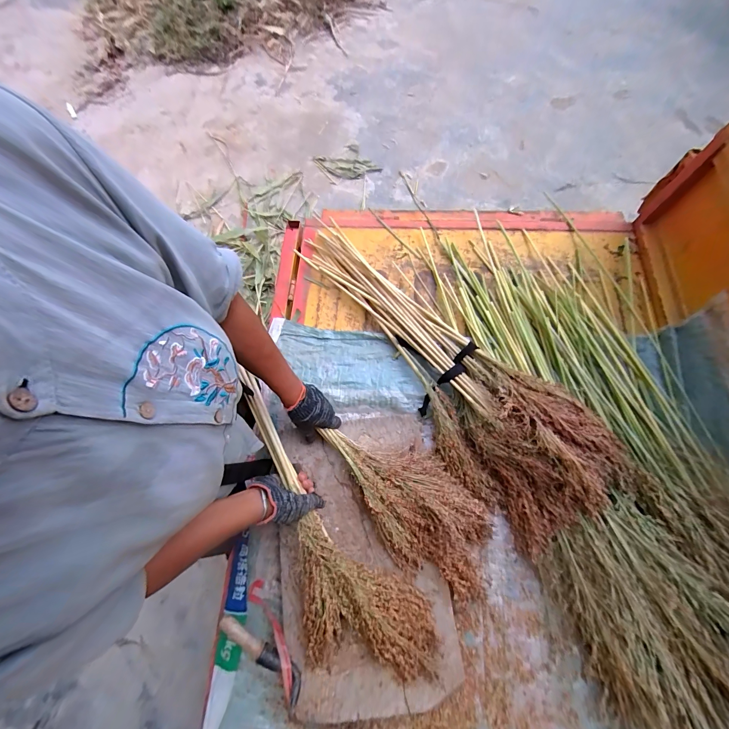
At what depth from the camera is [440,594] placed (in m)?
0.57

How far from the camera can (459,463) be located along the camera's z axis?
2.152 ft

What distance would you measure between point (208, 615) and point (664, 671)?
3.956ft

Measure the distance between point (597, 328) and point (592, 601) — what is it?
549mm

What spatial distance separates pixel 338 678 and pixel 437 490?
1.161 feet

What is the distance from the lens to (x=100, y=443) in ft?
0.71

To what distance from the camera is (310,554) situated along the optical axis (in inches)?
20.25

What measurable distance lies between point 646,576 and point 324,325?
30.52 inches

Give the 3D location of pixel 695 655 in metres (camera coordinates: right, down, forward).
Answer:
(0.501, 0.440, 0.481)

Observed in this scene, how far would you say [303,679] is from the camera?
536 mm

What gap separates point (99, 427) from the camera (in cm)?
21.6

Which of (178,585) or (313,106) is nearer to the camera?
(178,585)

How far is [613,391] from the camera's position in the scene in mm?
690

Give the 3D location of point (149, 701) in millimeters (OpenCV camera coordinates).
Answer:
(-678, 1062, 1002)

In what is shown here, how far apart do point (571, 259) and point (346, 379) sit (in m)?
0.68

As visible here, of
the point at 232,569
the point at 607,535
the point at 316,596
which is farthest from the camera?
the point at 232,569

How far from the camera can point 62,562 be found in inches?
8.31

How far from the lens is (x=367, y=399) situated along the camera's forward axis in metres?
0.73

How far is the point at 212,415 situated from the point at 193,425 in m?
0.02

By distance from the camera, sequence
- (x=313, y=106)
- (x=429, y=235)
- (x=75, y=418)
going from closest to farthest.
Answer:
(x=75, y=418) < (x=429, y=235) < (x=313, y=106)

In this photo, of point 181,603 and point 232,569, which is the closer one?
point 232,569

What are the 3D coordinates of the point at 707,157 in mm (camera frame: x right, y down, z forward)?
(741, -447, 686)

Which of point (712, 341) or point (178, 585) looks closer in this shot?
point (712, 341)
